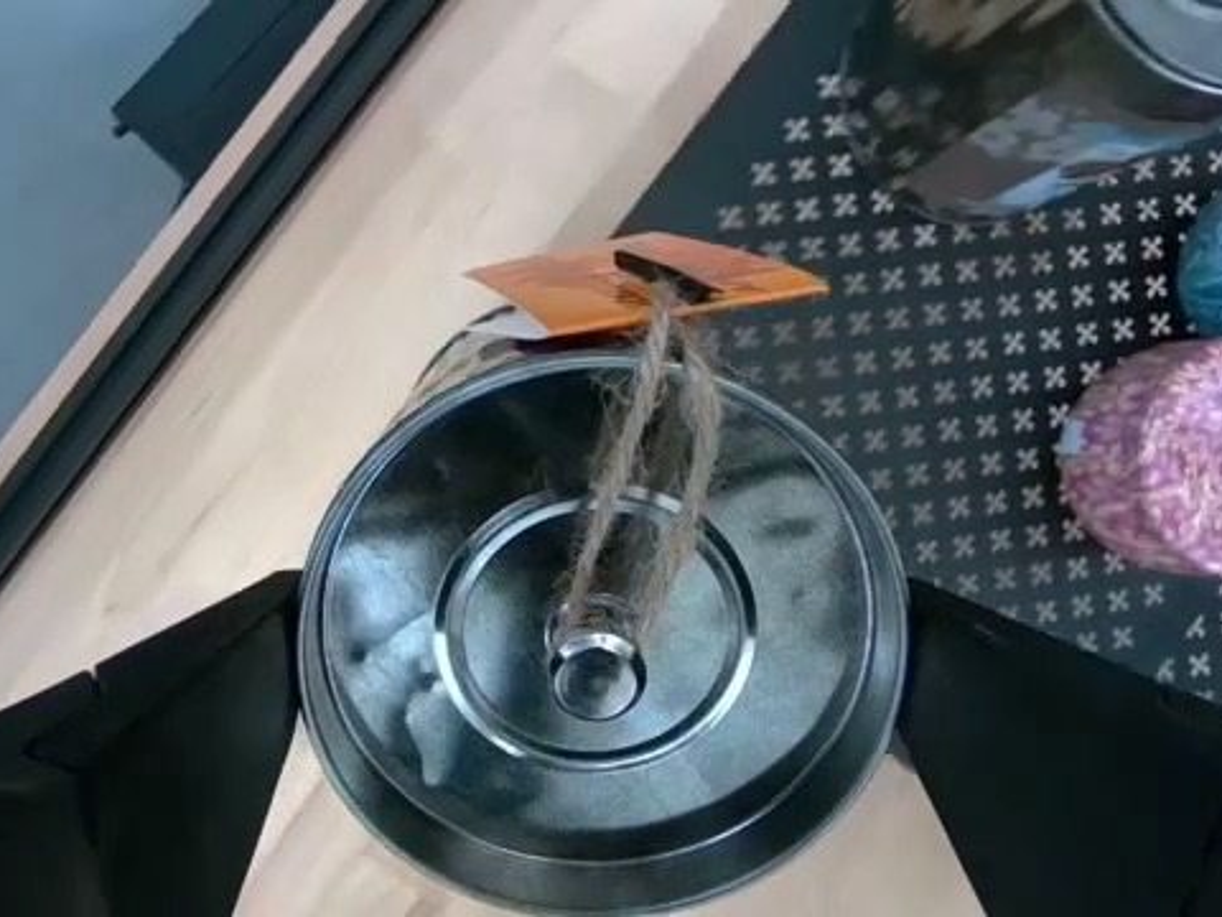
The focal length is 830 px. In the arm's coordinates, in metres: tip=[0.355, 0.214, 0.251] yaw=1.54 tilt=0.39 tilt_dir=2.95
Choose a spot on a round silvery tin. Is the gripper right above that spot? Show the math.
Round silvery tin: pixel (602, 635)
Where the gripper would land: (589, 610)
Error right in the image ≈ -0.001 m
Error up in the image ≈ 0.000 m
Image right, in the arm's axes = (cos(yaw), sin(yaw)) = (cos(1.54), sin(1.54)) = (0.031, 1.000)
Image up, in the arm's axes = (-sin(yaw), cos(yaw)) = (-1.000, 0.031)
Move = error right × image right + error up × image up = -0.001 × (0.031, 1.000) + 0.000 × (-1.000, 0.031) = (0.000, -0.001) m
New position = tip + move = (0.355, 0.214) + (0.000, -0.001) = (0.355, 0.213) m
Distance to move = √(0.000² + (-0.001)²) = 0.001 m
Lined up (within 0.02 m)? 0.001 < 0.02, so yes
